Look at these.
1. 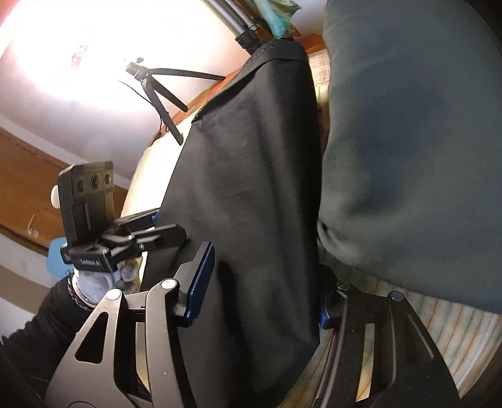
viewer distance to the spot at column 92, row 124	21.5 in
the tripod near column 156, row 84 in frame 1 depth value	12.3 in
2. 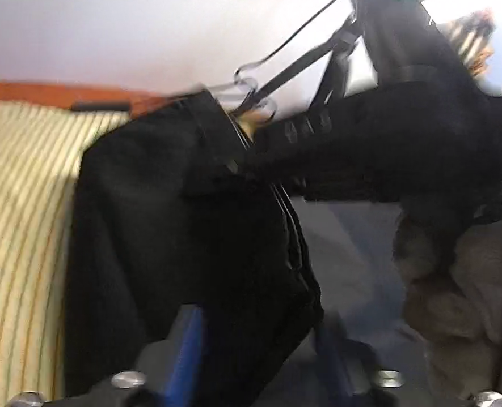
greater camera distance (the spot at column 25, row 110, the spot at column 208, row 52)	The spot at column 208, row 52
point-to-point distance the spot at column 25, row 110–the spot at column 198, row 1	9.0 in
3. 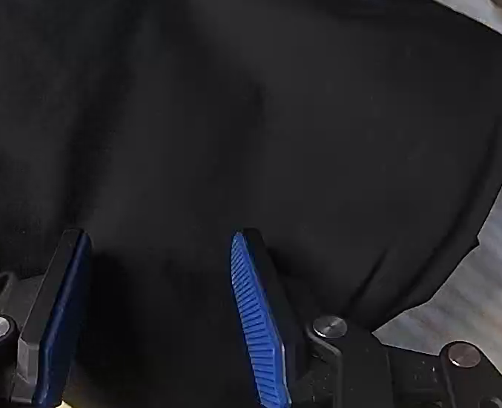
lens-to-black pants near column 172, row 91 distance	5.9 in
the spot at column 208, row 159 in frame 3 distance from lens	5.7 in
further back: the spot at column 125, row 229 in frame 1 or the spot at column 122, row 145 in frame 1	The spot at column 122, row 145 in frame 1
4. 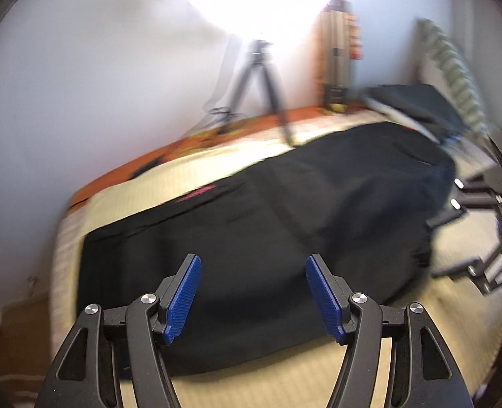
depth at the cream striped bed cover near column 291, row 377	4.9 in
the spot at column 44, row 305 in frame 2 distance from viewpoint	7.0 in
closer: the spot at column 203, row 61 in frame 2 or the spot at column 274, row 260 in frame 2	The spot at column 274, row 260 in frame 2
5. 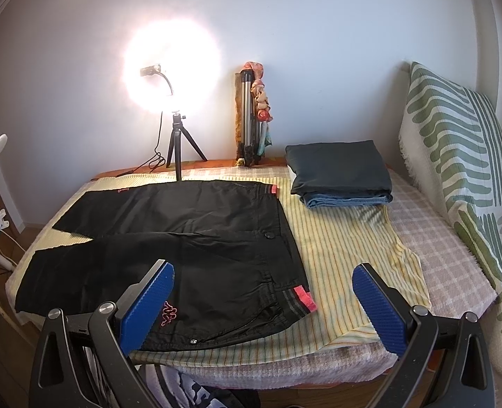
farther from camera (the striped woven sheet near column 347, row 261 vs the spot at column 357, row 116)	The spot at column 357, row 116
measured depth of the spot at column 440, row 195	17.9 in
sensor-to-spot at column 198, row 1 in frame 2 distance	14.0 in
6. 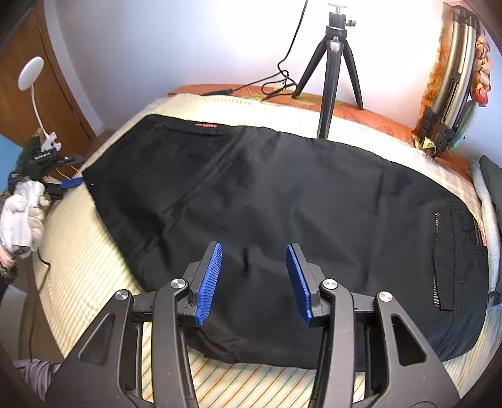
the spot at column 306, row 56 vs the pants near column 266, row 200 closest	The pants near column 266, row 200
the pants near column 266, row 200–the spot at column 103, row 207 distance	8.5 in
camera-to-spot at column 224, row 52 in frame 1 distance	10.5 in
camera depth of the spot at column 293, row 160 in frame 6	8.4 in
